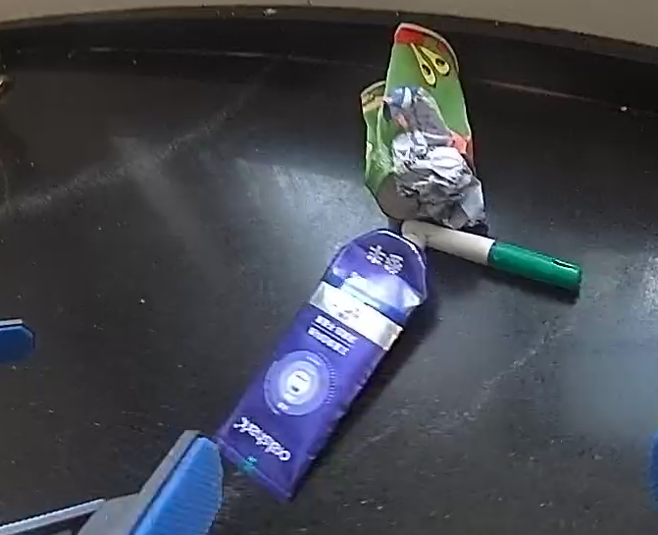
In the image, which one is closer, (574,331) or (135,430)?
(574,331)

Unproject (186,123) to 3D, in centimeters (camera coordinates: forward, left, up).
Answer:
(47.0, 11.7, 11.4)

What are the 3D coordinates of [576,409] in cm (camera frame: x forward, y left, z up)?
(25.2, -11.0, -6.5)

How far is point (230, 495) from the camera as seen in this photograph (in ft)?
0.913

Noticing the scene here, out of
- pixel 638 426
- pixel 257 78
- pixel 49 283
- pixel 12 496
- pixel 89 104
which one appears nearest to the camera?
pixel 638 426

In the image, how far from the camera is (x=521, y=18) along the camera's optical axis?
0.359 meters

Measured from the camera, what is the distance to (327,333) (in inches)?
11.39

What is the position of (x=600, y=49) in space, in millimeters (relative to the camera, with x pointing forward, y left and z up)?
(331, -163, 138)

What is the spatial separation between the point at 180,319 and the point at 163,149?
16.7 cm

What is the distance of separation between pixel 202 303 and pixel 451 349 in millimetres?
150

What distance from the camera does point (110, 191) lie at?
44.8 centimetres

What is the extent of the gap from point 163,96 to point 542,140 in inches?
12.89

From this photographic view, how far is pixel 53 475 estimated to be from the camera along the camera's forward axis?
31.5cm

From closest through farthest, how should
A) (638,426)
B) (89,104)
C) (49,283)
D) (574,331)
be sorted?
(638,426), (574,331), (49,283), (89,104)

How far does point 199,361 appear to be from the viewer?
330 mm

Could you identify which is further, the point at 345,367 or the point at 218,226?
the point at 218,226

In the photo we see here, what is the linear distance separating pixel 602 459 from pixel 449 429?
0.071 m

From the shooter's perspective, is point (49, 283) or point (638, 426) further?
point (49, 283)

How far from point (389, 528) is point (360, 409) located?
0.197 ft

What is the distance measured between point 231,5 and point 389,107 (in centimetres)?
26.5

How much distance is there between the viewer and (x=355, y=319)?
0.944 ft

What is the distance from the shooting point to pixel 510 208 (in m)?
0.328

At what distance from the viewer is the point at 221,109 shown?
1.531 feet
